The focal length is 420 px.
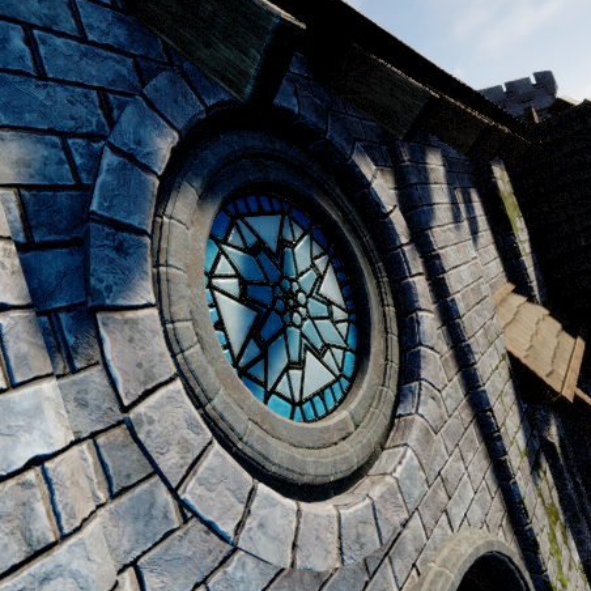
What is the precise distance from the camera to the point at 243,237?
2216 millimetres

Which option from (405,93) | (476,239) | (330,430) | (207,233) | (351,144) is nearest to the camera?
(207,233)

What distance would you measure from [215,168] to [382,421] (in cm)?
168

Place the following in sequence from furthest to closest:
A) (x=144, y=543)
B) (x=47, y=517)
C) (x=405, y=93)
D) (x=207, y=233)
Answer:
1. (x=405, y=93)
2. (x=207, y=233)
3. (x=144, y=543)
4. (x=47, y=517)

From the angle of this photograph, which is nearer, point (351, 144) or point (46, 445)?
point (46, 445)

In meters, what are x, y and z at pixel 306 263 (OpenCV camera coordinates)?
(0.07, -0.20, 2.57)

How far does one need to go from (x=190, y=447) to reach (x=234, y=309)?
0.80m

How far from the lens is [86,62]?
1.47m

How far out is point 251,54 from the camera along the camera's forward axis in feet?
4.42

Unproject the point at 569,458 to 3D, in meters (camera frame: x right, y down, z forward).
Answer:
(3.23, 1.91, 5.00)

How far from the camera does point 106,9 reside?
160cm

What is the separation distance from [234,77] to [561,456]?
524 cm

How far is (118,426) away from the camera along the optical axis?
4.12 feet

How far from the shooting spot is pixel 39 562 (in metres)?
0.95

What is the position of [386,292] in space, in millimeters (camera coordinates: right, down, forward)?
(632, -27, 2904)

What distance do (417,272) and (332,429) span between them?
1.41 meters

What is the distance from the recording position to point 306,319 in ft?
8.00

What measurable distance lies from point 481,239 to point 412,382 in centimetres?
303

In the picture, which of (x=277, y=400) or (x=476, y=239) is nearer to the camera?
(x=277, y=400)

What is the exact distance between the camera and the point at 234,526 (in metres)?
1.42

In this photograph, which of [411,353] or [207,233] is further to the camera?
[411,353]

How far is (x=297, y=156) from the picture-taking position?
8.18 ft

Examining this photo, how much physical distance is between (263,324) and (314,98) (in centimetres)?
145
